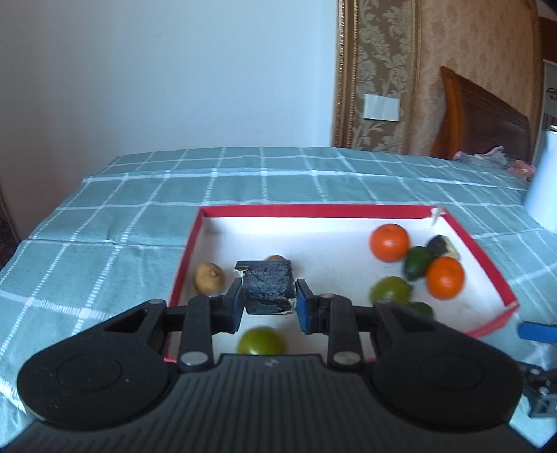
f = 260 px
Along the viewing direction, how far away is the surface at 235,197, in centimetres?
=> The depth is 38 centimetres.
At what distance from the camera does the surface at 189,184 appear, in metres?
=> The camera is 0.42 metres from the surface at 189,184.
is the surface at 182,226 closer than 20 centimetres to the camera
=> No
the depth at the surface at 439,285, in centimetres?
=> Somewhere near 20 centimetres.
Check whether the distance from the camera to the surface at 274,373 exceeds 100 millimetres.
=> No
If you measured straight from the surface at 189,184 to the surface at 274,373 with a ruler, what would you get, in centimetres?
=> Close to 41 centimetres.
